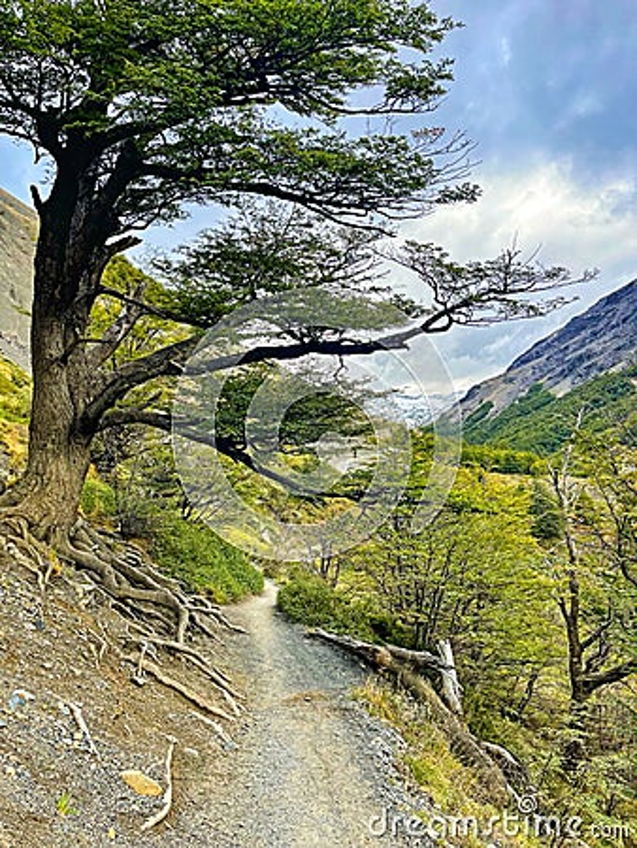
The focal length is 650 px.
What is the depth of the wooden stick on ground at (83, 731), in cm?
453.3
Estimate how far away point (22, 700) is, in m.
4.393
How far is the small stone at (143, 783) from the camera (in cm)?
424.2
